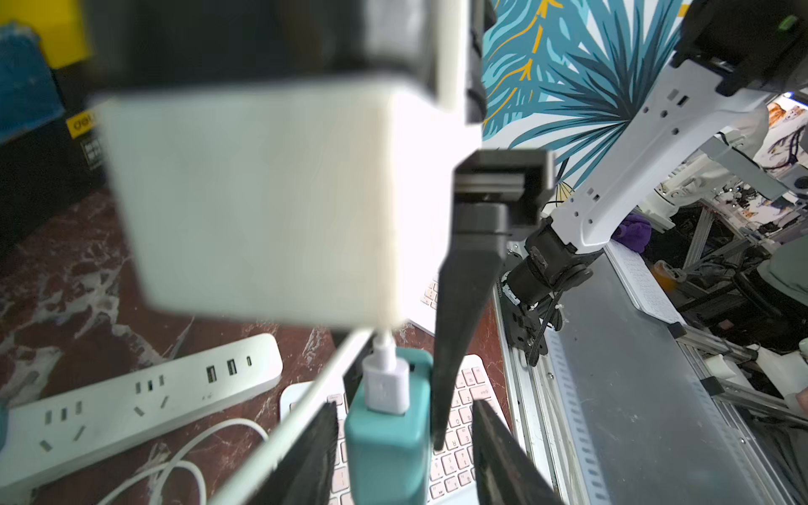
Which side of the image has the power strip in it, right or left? left
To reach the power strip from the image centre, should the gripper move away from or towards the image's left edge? towards
